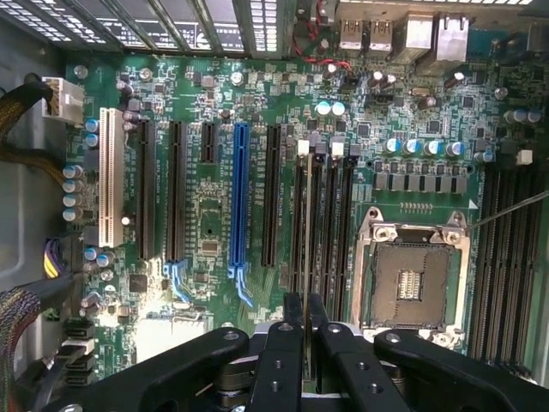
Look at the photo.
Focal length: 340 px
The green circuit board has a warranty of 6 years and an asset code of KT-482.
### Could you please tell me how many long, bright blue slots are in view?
There is one long, bright blue slot.

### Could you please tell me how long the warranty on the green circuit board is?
6 years

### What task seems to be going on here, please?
Assembling or servicing a computer

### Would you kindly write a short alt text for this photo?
A black robotic gripper reaches over a green circuit board inside a metal computer case.

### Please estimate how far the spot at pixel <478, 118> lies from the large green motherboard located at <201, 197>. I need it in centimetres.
19

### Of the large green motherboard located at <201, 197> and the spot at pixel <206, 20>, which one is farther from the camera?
large green motherboard located at <201, 197>

